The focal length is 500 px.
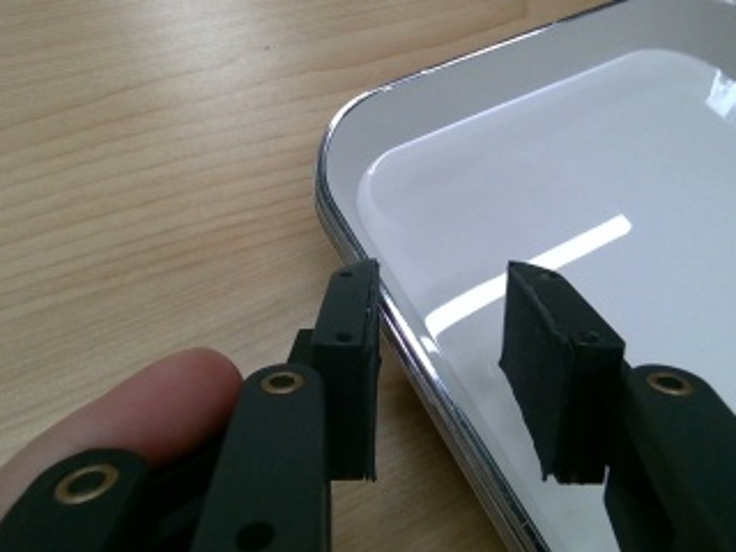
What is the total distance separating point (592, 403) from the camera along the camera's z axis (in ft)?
0.23

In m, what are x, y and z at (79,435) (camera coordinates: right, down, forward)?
(-0.035, 0.020, 0.063)

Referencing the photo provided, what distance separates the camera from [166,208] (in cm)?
15.1

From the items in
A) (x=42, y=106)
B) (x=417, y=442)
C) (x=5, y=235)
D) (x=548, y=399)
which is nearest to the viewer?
(x=548, y=399)

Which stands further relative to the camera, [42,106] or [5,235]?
[42,106]

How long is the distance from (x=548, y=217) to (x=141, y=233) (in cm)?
11.9

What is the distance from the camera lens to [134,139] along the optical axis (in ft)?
0.54

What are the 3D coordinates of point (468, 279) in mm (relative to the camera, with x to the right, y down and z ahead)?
(27, 1, 132)

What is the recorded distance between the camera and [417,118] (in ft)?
0.52

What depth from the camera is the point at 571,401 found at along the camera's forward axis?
71mm

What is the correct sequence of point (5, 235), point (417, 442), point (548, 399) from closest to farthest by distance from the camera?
point (548, 399) → point (417, 442) → point (5, 235)

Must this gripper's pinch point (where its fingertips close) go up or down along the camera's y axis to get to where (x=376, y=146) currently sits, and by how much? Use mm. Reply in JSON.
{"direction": "up", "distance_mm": 48}

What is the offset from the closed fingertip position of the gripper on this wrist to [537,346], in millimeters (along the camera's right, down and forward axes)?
(11, 4, -31)

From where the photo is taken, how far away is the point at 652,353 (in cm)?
12.0

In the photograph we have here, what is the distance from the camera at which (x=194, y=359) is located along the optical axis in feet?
0.25

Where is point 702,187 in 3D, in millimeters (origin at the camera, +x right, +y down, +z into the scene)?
(113, -30, 161)

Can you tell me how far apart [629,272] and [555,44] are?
0.09 meters

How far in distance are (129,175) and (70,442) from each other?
11.2cm

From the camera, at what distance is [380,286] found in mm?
100

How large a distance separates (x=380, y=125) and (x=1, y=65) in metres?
0.13

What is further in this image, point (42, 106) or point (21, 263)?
point (42, 106)

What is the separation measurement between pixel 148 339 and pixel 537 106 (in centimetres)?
14.6

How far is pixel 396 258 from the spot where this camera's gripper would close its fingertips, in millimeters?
28

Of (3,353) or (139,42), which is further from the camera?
(139,42)

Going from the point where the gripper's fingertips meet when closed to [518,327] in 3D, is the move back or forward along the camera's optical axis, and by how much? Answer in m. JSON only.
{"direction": "back", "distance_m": 0.021}

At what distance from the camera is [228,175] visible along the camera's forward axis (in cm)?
15.8
